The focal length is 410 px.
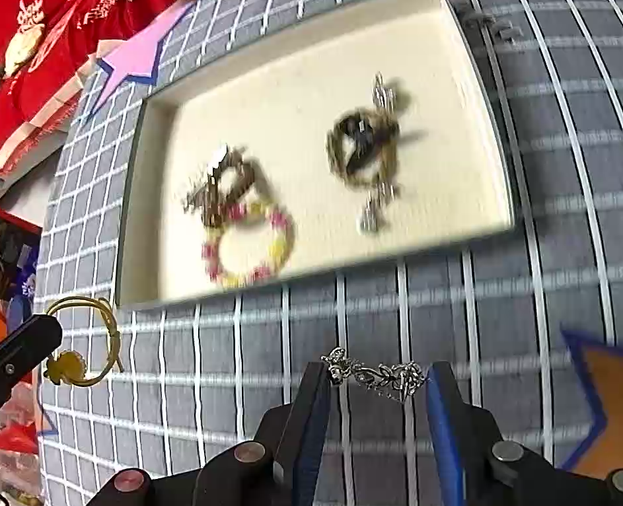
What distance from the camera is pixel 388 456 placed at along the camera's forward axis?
21.1 centimetres

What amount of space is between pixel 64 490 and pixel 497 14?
0.635 m

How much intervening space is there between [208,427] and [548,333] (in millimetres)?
236

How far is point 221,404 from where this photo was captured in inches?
10.67

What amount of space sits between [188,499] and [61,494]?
462 millimetres

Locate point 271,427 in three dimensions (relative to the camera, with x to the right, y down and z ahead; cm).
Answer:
(-1.0, 4.0, 8.8)

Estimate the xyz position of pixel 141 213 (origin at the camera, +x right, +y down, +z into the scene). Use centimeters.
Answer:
(-15.3, -3.6, 34.2)

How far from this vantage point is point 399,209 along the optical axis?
0.243 m

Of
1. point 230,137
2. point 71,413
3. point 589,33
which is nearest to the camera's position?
point 589,33

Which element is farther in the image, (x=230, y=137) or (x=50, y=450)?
(x=50, y=450)

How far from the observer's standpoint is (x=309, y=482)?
74 millimetres

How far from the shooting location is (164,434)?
0.953 feet

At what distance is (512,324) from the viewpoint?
199 millimetres

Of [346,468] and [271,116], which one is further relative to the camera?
[271,116]

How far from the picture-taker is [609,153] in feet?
0.634

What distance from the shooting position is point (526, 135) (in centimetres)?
22.0

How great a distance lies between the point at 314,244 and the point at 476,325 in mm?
114

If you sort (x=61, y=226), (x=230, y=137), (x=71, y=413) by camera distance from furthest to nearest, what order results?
(x=61, y=226) > (x=71, y=413) > (x=230, y=137)

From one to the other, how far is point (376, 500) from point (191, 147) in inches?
12.35

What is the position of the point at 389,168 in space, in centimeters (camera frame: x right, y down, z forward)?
(4.9, -5.5, 25.3)

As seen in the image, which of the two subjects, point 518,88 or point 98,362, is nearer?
point 518,88

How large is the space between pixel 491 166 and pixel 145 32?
0.518m

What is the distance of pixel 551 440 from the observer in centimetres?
17.2
